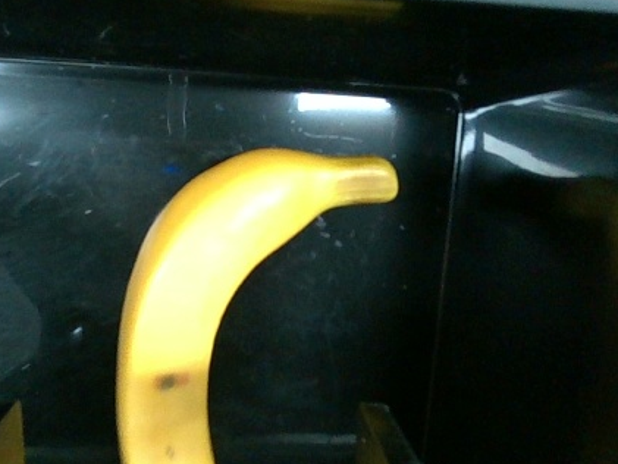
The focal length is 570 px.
(1) Project the fingertip-to-banana located at <176, 347> vector onto the approach axis: how long is it (inches)? A rough figure will do. Format: JSON
Solution: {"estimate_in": 1}
(2) From what the wrist cam shows, up or down to be dead-on the banana located at <176, 347>? Format: JSON
Solution: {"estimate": "up"}
